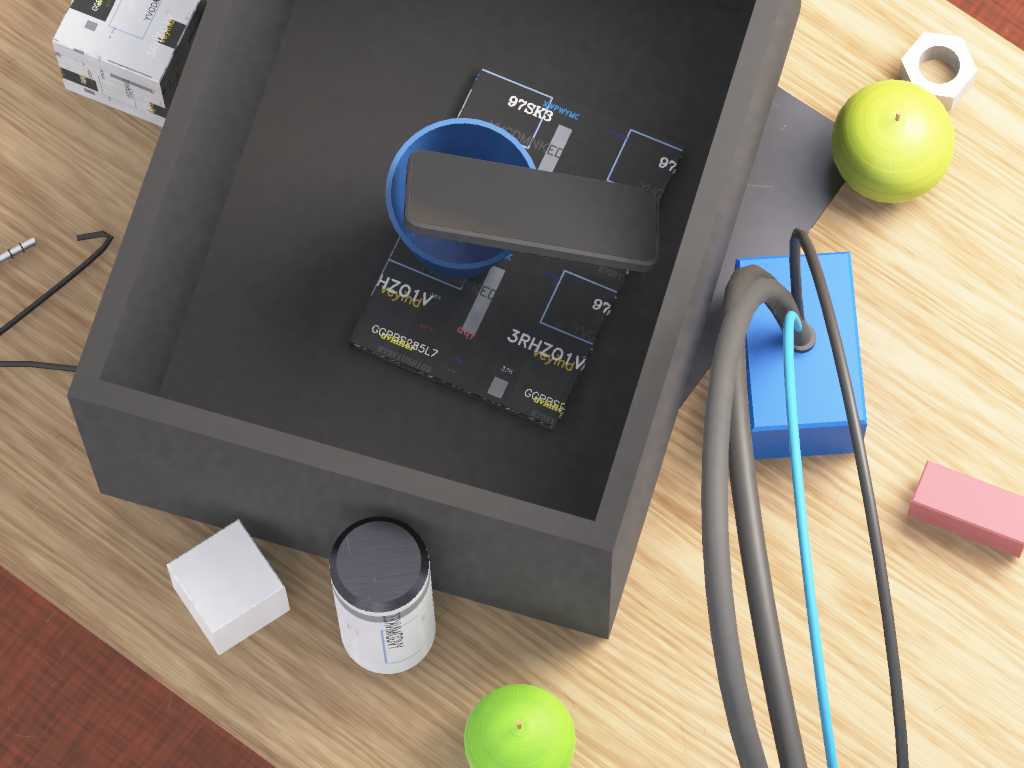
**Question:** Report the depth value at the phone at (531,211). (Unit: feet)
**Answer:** ~7.4 ft

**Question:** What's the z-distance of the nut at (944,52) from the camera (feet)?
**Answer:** ~7.9 ft

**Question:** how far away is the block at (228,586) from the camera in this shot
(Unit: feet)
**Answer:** ~7.4 ft

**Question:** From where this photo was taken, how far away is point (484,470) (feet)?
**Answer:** ~7.7 ft

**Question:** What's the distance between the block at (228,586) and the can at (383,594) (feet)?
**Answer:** ~0.4 ft

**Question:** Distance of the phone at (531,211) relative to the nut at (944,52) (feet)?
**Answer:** ~1.0 ft

